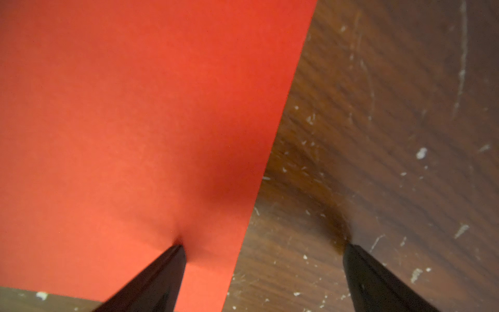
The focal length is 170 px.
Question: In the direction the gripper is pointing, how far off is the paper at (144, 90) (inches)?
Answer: 0.4

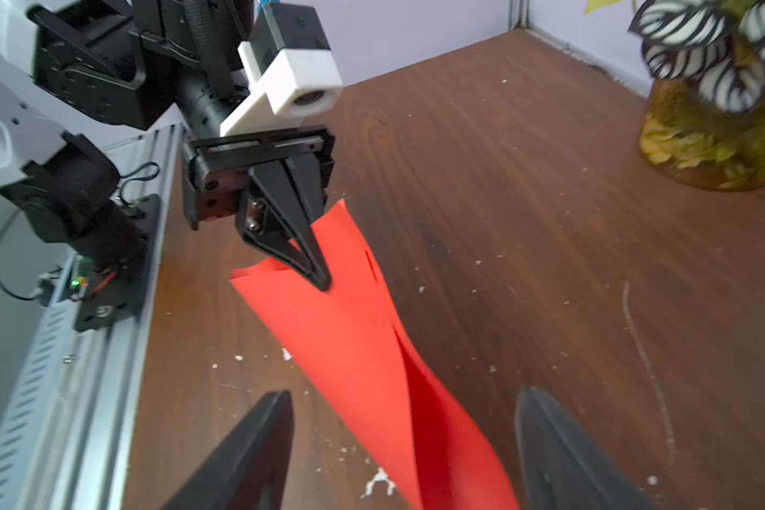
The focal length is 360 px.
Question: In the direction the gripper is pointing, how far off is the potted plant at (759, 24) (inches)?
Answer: 8.1

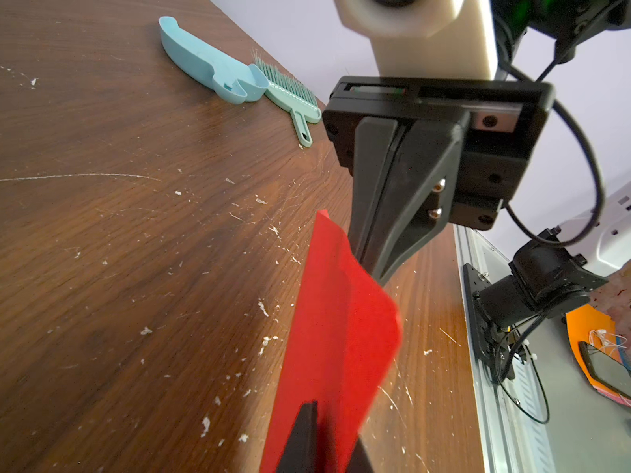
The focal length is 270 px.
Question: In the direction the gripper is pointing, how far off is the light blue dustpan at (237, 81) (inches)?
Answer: 12.3

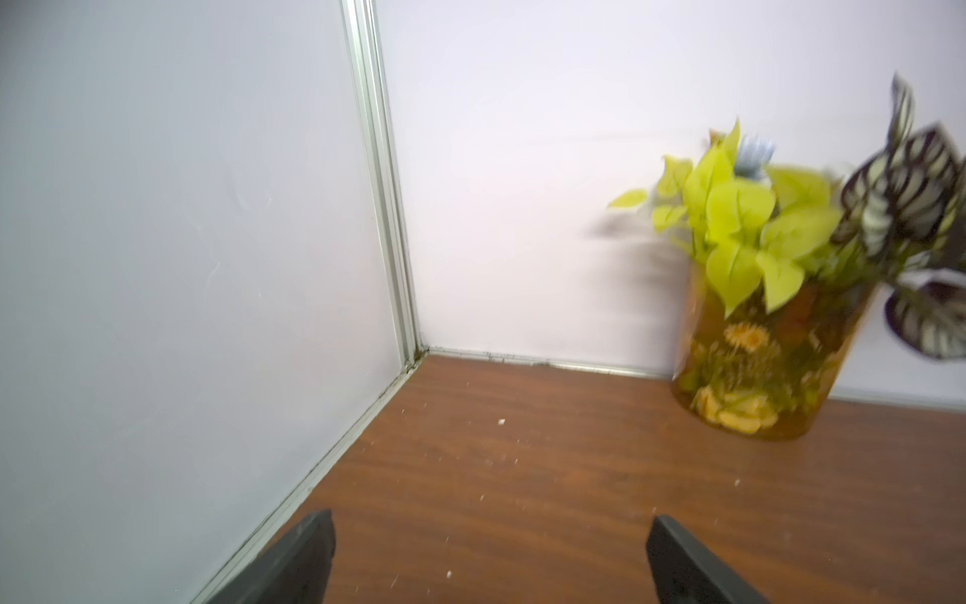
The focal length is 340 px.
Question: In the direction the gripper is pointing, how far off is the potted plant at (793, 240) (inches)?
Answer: 8.1

